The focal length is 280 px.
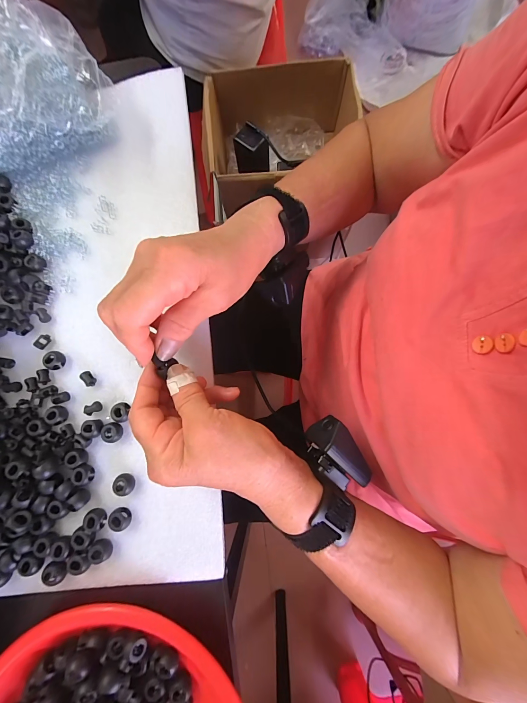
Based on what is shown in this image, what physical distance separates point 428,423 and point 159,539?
23.9cm

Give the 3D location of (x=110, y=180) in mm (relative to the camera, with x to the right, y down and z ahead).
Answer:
(-167, -187, 304)

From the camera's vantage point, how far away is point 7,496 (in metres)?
0.232

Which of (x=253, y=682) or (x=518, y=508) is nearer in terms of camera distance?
(x=518, y=508)

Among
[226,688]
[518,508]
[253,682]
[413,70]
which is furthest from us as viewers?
[413,70]

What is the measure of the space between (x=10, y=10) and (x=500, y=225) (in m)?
0.394

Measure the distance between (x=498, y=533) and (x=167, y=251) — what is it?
0.891 feet

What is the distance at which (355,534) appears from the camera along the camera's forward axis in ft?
0.702

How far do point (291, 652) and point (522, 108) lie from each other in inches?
51.37

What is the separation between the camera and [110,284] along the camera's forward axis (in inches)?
11.10

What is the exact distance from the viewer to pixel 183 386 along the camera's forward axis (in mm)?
214

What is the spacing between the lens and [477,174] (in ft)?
0.608

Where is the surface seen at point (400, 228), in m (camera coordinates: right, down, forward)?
(0.120, -0.108, 0.244)

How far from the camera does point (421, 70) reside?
1.227 metres

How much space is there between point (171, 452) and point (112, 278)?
19.5cm

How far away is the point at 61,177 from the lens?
11.82 inches

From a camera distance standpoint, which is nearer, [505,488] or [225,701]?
[505,488]

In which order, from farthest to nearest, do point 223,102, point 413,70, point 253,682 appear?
point 413,70 → point 253,682 → point 223,102

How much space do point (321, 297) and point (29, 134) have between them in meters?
0.374

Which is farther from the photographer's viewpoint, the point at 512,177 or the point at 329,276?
the point at 329,276

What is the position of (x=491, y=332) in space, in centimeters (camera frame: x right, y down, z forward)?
(15.4, -1.3, 18.8)

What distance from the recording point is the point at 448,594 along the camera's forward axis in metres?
0.224

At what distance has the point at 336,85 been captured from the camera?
553mm
